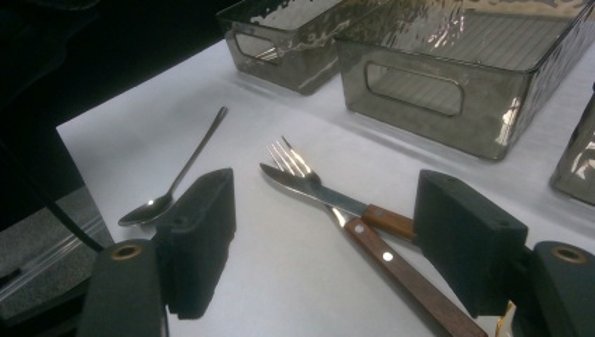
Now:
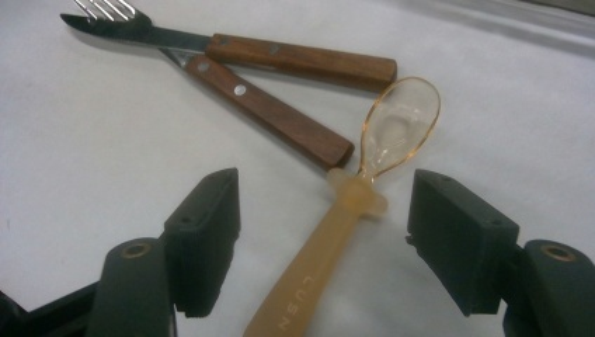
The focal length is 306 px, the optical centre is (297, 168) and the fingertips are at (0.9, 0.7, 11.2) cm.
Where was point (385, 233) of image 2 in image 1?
out of view
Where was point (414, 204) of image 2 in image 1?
out of view
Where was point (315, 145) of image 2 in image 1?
[451, 325]
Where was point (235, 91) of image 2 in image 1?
[383, 257]
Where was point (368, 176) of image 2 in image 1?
out of view
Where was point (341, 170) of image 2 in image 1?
out of view
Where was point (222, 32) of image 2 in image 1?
[376, 204]
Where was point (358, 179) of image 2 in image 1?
out of view
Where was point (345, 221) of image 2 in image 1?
out of view
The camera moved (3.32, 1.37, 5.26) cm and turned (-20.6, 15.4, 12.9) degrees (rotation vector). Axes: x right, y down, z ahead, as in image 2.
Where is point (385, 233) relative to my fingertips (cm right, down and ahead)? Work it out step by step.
Match in image 1: out of view, so can't triangulate
Depth by eye ≈ 12.5 cm
Right of the camera = (x − centre x) × depth / focal length = (385 − 297) × 12.5 / 306 = 3.6 cm
Down from the camera = (y − centre y) × depth / focal length = (233 − 168) × 12.5 / 306 = 2.7 cm
Offset = (right, down, depth) − fingertips = (3.6, 2.7, 12.5) − (0.9, 0.7, 11.2) = (2.7, 2.0, 1.3) cm
Between the fingers? no
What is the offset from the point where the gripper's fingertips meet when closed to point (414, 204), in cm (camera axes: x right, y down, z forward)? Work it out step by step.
Match in image 1: out of view, so can't triangulate
Depth by eye ≈ 9.6 cm
Right of the camera = (x − centre x) × depth / focal length = (414 − 297) × 9.6 / 306 = 3.7 cm
Down from the camera = (y − centre y) × depth / focal length = (204 − 168) × 9.6 / 306 = 1.1 cm
Offset = (right, down, depth) − fingertips = (3.7, 1.1, 9.6) − (0.9, 0.7, 11.2) = (2.8, 0.4, -1.6) cm
Between the fingers? maybe
